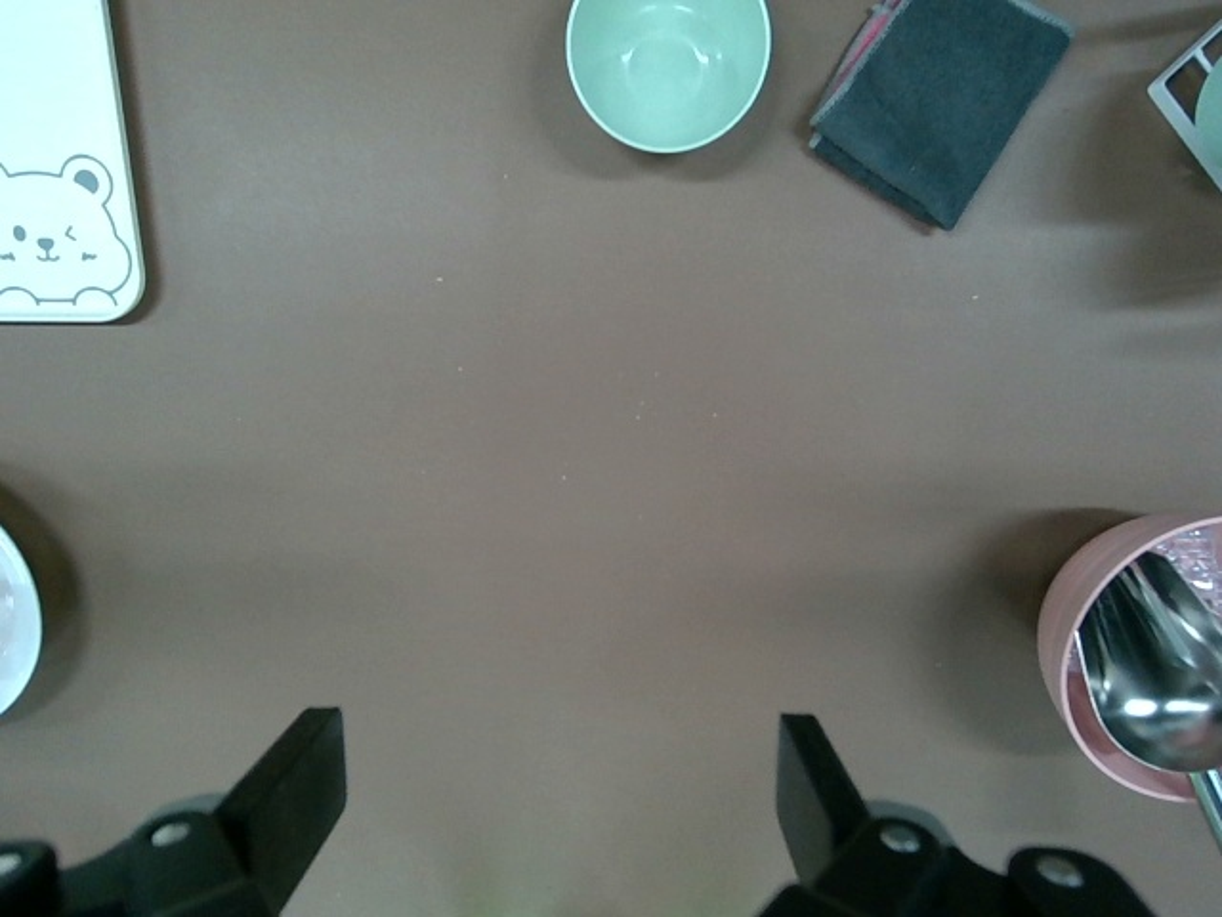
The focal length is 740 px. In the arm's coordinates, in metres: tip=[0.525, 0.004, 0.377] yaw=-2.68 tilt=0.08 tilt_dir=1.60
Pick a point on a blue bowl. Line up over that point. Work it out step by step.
Blue bowl: pixel (669, 71)
Where the gripper would land: (612, 446)
Gap right in the image ≈ 0.040 m
Gap up in the image ≈ 0.251 m
Image right, in the arm's axes = (cos(yaw), sin(yaw)) = (cos(-2.68), sin(-2.68)) = (-0.895, -0.445)
Image up, in the arm's axes = (-sin(yaw), cos(yaw)) = (0.445, -0.895)
Move = gap right × image right + gap up × image up = 0.040 × (-0.895, -0.445) + 0.251 × (0.445, -0.895) = (0.076, -0.242) m
Goal = tip + move = (0.525, 0.004) + (0.076, -0.242) = (0.601, -0.238) m
Length of the move = √(0.076² + (-0.242)²) = 0.254 m
Lined up before moving (within 0.02 m)? 0.254 ≥ 0.02, so no
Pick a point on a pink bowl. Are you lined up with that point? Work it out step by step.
Pink bowl: pixel (1093, 568)
Where the gripper would land: (612, 446)
Gap right in the image ≈ 0.312 m
Gap up in the image ≈ -0.069 m
Image right, in the arm's axes = (cos(yaw), sin(yaw)) = (cos(-2.68), sin(-2.68)) = (-0.895, -0.445)
Image up, in the arm's axes = (-sin(yaw), cos(yaw)) = (0.445, -0.895)
Move = gap right × image right + gap up × image up = 0.312 × (-0.895, -0.445) + (-0.069) × (0.445, -0.895) = (-0.310, -0.077) m
Goal = tip + move = (0.525, 0.004) + (-0.310, -0.077) = (0.215, -0.073) m
Length of the move = √((-0.310)² + (-0.077)²) = 0.319 m
Lined up (within 0.02 m)? 0.319 ≥ 0.02, so no
